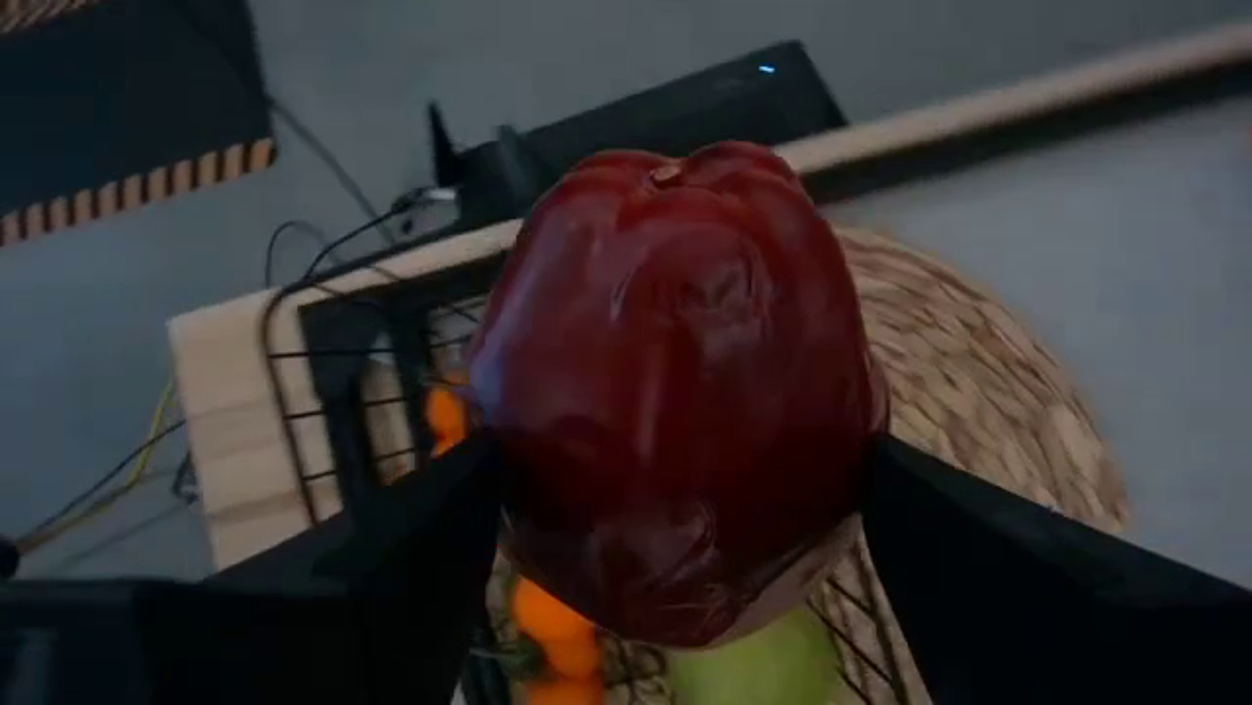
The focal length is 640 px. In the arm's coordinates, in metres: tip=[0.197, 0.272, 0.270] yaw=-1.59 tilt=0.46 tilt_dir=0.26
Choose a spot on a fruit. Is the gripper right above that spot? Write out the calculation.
Fruit: at (679, 392)
Going straight down, the gripper lands at: (688, 468)
Error right in the picture ≈ 0.000 m
Error up in the picture ≈ 0.012 m
Picture right, in the arm's axes = (cos(yaw), sin(yaw)) = (cos(-1.59), sin(-1.59)) = (-0.019, -1.000)
Picture up, in the arm's axes = (-sin(yaw), cos(yaw)) = (1.000, -0.019)
Move = error right · picture right + error up · picture up = 0.000 · (-0.019, -1.000) + 0.012 · (1.000, -0.019) = (0.012, 0.000) m
New position = tip + move = (0.197, 0.272) + (0.012, 0.000) = (0.209, 0.272) m
Length of the move = √(0.012² + 0.000²) = 0.012 m
Lined up (within 0.02 m)? 0.012 < 0.02, so yes
